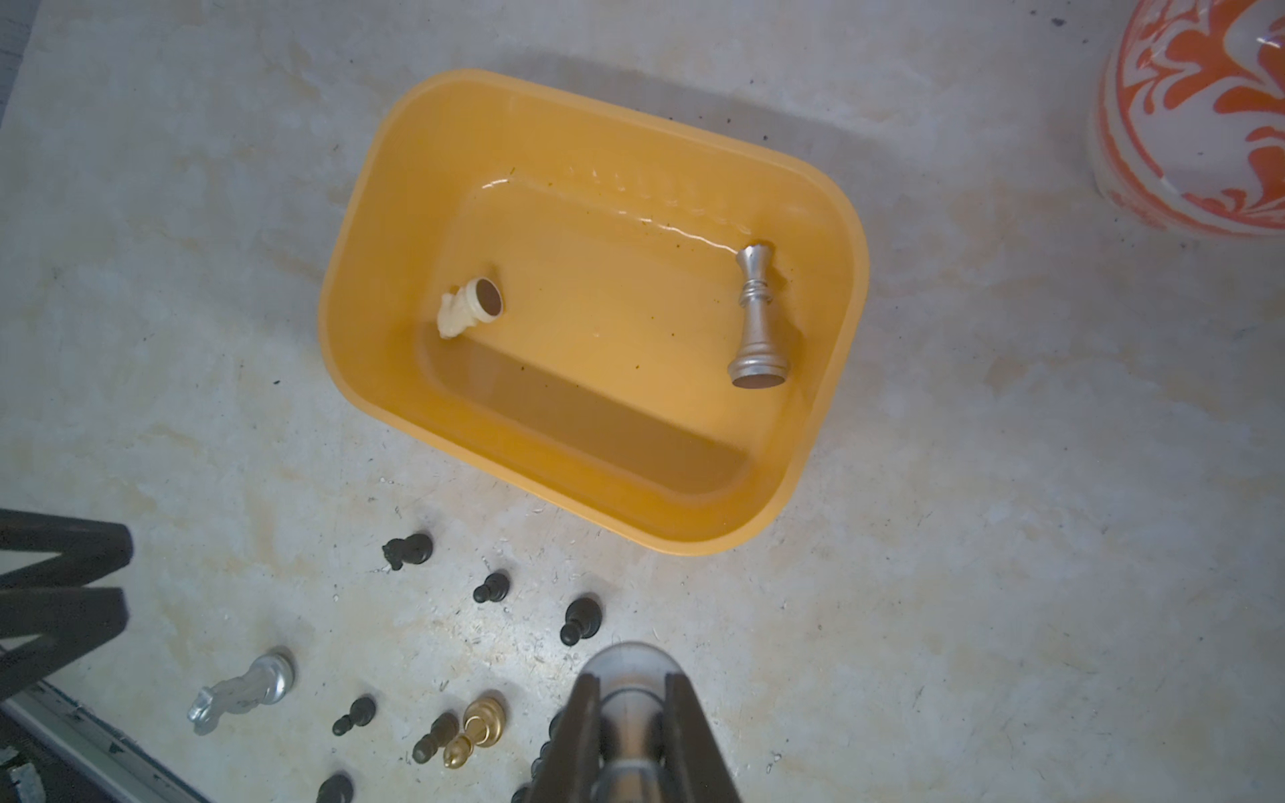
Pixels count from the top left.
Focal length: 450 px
Along its longest axis, the yellow box measures 0.244 m.
Width-wise, the yellow box comes in at 0.169 m.
As far as I can tell, the yellow box is 0.232 m from the camera.
